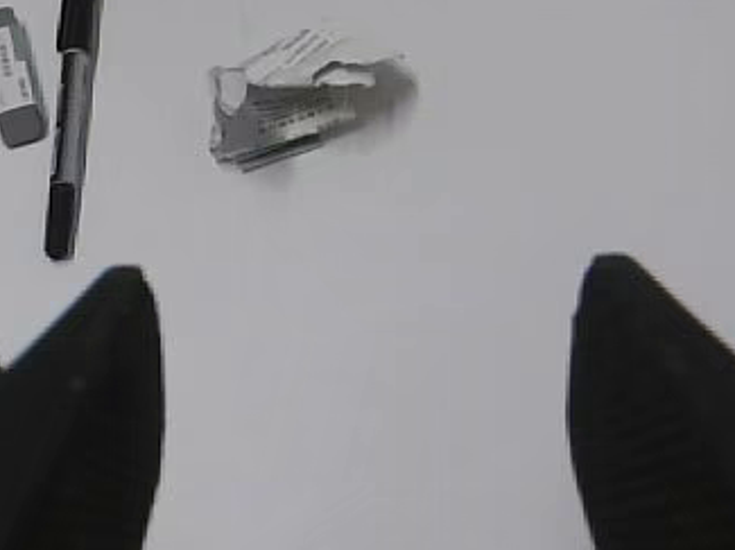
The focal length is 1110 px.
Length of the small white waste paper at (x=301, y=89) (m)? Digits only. 0.071
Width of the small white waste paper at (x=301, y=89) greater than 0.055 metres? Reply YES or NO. NO
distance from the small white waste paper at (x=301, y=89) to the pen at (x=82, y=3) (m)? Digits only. 0.109
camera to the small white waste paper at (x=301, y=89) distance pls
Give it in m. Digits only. 0.408
